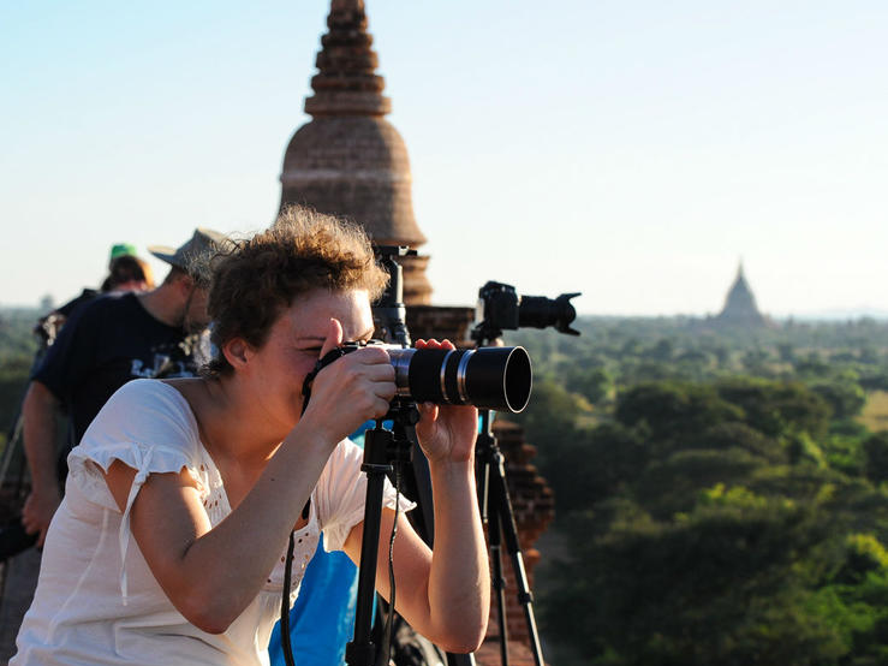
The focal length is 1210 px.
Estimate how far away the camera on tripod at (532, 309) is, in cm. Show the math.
Endpoints: (471, 331), (580, 332)
Real span ≈ 31.6 cm
Apparent span = √((580 − 471)² + (332 − 331)²) = 109 px
Depth = focal length × real span ÷ apparent span = 1210 × 31.6 ÷ 109 = 350.8 cm
